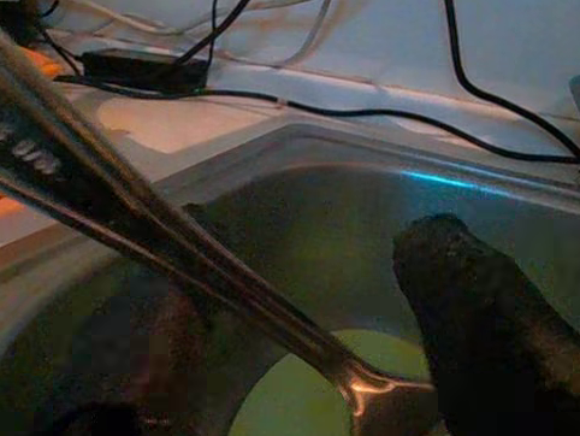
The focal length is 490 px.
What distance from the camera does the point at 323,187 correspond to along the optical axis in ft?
1.210

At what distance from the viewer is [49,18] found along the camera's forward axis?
1.968 feet

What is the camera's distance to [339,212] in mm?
375

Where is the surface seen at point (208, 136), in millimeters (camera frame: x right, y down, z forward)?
(-68, -67, 395)

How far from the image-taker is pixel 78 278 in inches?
8.37

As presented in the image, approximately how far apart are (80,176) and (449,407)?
0.065 metres

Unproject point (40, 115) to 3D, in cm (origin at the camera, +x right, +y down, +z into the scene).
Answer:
(-3.7, -1.5, 6.9)

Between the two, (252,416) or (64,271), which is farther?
(252,416)

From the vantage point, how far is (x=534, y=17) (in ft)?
1.203

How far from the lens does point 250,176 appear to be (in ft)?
1.093

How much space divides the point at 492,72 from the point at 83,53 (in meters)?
0.425

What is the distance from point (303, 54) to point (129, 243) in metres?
0.431

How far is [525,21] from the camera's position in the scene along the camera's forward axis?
1.216 feet

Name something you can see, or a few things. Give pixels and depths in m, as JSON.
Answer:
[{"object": "spoon", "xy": [138, 212], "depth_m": 0.078}]

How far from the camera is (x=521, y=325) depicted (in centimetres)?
6.7

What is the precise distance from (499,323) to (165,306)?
49 mm

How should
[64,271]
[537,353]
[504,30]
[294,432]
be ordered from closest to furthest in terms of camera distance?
[537,353], [64,271], [294,432], [504,30]

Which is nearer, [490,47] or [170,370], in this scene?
[170,370]
